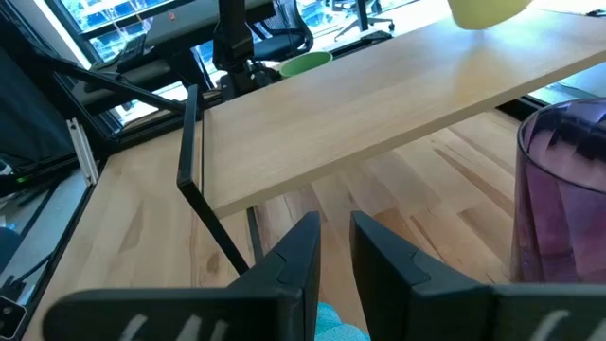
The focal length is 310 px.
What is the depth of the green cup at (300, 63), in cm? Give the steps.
Real span ≈ 8.8 cm
Edge pixels: (279, 72), (328, 53)
Span in pixels = √((328 − 279)² + (72 − 53)²) = 53 px
Depth = focal length × real span / span in pixels = 310 × 8.8 / 53 = 51.5 cm
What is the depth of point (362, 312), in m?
0.29
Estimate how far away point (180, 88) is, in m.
1.03
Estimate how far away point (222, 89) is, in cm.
76.8
